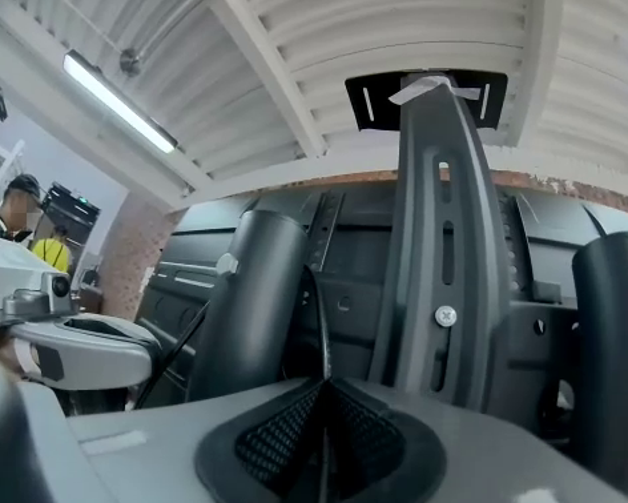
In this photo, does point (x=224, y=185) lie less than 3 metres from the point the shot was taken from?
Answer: yes
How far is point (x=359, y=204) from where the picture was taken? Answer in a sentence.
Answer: The depth at point (x=359, y=204) is 0.285 metres.
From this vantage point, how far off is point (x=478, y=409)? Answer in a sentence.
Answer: Point (x=478, y=409) sits 0.063 metres from the camera.
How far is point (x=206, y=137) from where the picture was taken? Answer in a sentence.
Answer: Point (x=206, y=137) lies at roughly 1.728 metres from the camera.
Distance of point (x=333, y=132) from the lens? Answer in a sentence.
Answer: Relative to the camera, point (x=333, y=132) sits at a depth of 1.481 metres.
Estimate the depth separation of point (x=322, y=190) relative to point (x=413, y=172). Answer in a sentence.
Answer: Point (x=322, y=190) is farther from the camera than point (x=413, y=172) by 0.199 metres.
